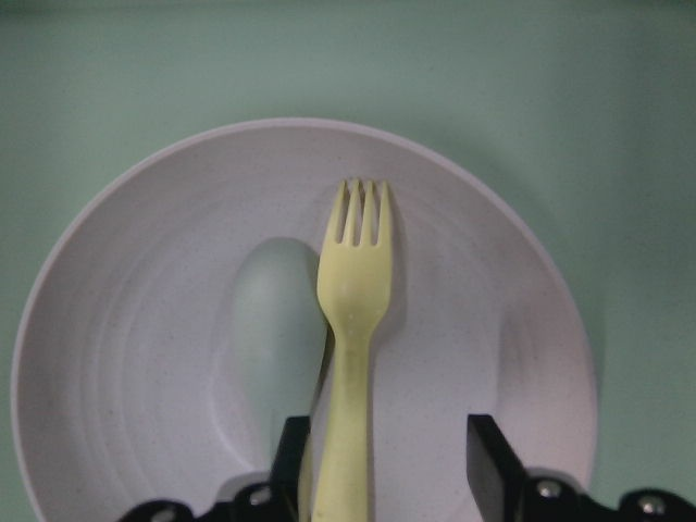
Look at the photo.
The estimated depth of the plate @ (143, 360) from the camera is 19.4 cm.
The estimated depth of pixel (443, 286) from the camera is 18.5 cm.
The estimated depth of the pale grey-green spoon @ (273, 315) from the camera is 17.6 cm.
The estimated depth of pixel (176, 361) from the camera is 19.5 cm.
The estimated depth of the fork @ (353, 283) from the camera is 17.4 cm.
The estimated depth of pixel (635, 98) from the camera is 18.1 cm.
